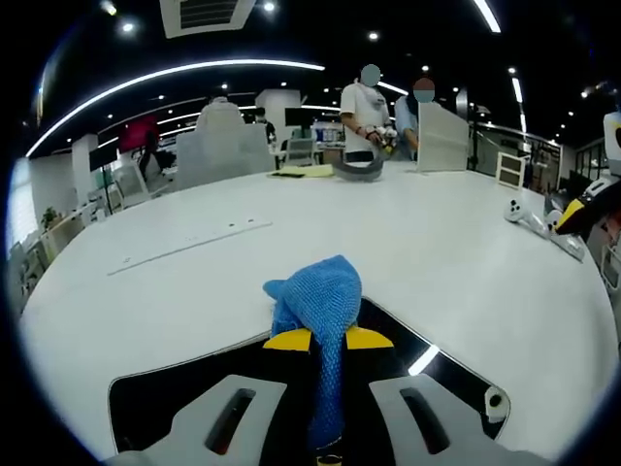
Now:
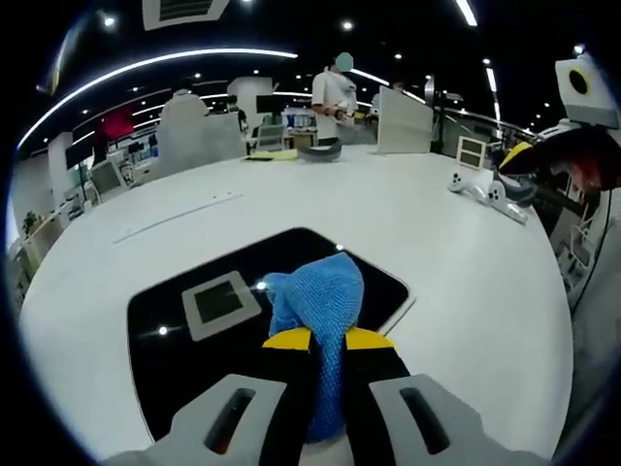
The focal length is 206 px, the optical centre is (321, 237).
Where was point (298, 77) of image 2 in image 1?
[326, 90]
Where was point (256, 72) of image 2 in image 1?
[284, 84]
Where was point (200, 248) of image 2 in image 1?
[205, 312]
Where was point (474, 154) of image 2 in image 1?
[514, 172]
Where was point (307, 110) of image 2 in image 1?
[335, 124]
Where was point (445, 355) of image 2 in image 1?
out of view
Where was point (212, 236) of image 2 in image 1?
[223, 293]
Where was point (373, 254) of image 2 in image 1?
[458, 340]
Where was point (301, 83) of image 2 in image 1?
[329, 96]
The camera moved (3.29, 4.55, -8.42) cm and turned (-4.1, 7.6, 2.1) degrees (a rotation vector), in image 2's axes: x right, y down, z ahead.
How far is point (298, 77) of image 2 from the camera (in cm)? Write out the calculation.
In image 1: (326, 90)
Lens distortion: too large to triangulate
Depth by eye ≈ 476.7 cm
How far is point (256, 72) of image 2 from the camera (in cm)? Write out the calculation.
In image 1: (284, 84)
Lens distortion: too large to triangulate
Depth by eye ≈ 418.1 cm
